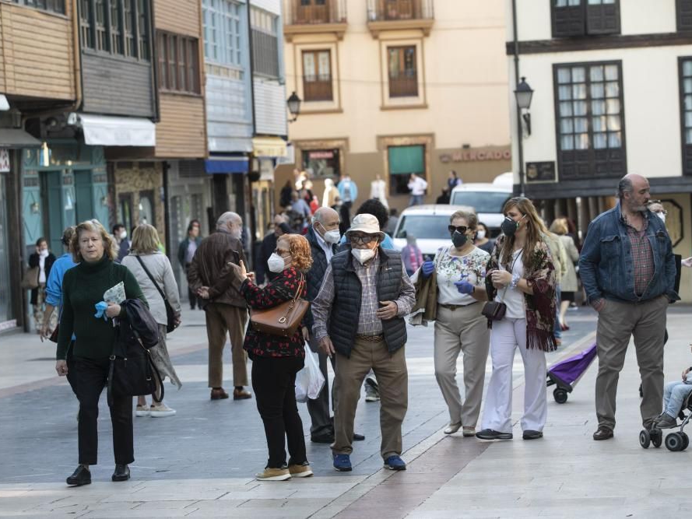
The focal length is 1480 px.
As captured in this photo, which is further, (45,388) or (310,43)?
(310,43)

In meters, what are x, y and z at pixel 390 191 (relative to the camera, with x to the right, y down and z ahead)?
(1.80, -2.74, 60.01)

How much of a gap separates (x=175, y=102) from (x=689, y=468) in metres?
24.1

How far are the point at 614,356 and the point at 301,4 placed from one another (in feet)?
163

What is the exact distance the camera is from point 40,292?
24.9 metres

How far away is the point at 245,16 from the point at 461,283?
2948 centimetres

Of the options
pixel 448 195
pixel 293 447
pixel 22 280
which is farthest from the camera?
pixel 448 195

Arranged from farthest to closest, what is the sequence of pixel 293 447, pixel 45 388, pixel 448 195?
pixel 448 195, pixel 45 388, pixel 293 447

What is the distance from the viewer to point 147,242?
46.4 feet

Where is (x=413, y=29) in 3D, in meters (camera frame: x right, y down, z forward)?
(2.73, -9.27, 59.63)

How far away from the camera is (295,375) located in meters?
10.4

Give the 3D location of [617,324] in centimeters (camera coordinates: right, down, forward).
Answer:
(206, 50, 1126)

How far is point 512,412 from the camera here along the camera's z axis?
13379mm

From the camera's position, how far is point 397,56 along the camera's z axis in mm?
60006

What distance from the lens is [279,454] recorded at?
10.1 m

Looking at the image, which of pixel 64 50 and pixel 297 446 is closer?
pixel 297 446

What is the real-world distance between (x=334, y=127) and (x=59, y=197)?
107 feet

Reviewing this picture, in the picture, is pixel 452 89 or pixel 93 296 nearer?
pixel 93 296

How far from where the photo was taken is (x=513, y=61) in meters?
33.7

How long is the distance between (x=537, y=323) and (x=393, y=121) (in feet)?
160

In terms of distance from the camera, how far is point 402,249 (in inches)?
1264

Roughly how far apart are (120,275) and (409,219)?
24.6 meters

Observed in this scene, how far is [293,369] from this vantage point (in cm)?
1023
